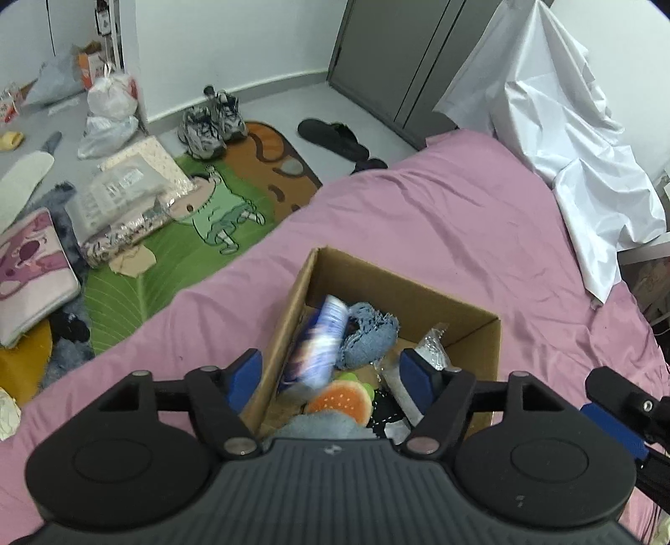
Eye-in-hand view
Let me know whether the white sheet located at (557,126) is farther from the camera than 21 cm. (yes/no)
Yes.
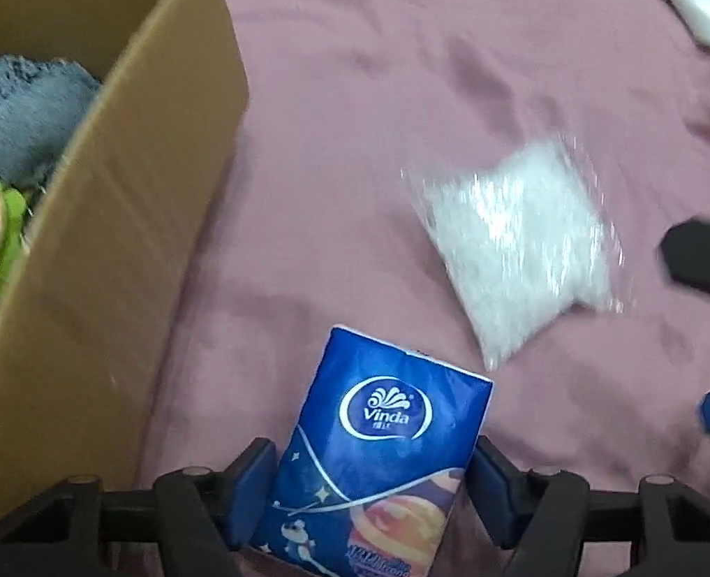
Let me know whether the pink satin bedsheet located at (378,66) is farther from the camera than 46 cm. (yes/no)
No.
